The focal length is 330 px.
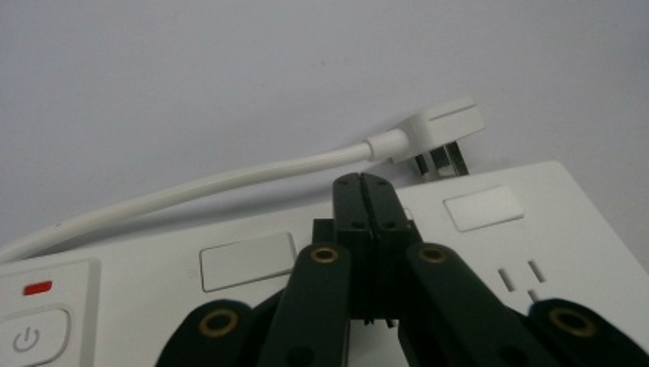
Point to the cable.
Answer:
(230,179)

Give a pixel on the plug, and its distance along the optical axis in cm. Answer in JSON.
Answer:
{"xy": [447, 127], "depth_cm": 13.7}

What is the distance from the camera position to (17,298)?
0.091 meters

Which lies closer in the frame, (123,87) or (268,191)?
(268,191)

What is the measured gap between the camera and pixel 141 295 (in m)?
0.097

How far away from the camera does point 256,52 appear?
198 mm

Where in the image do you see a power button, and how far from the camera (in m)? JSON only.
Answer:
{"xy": [29, 337], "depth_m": 0.087}

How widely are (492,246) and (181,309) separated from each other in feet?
0.343

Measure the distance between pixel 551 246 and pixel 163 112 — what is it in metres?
0.181

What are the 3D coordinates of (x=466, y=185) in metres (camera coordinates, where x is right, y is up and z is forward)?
(0.056, -0.001, 0.131)

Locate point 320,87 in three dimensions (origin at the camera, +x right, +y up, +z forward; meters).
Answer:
(-0.002, 0.054, 0.188)

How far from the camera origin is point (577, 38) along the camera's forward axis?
0.805 feet

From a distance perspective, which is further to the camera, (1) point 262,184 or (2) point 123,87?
(2) point 123,87

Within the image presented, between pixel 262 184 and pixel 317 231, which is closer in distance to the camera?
pixel 317 231

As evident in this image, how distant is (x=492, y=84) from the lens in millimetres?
205

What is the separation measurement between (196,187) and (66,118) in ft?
0.292

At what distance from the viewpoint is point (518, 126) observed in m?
0.188

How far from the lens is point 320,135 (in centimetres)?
16.9

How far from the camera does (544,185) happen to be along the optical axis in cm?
13.6

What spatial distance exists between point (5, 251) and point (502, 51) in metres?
0.284
